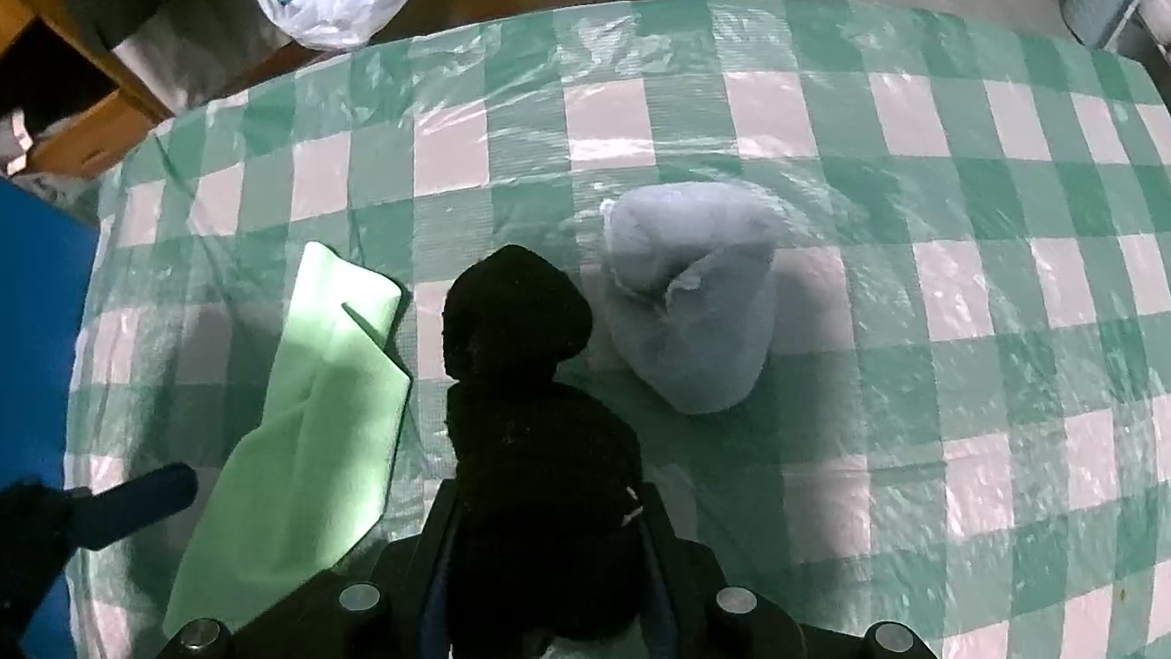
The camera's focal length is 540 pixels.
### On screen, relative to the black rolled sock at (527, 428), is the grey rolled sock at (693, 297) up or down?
up

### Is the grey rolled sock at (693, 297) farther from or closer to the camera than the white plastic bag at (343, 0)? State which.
closer

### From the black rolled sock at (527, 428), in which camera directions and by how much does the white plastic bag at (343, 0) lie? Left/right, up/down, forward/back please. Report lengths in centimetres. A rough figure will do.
left by 15 cm, up by 28 cm and forward by 21 cm

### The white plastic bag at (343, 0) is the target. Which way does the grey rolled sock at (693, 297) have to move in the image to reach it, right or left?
left

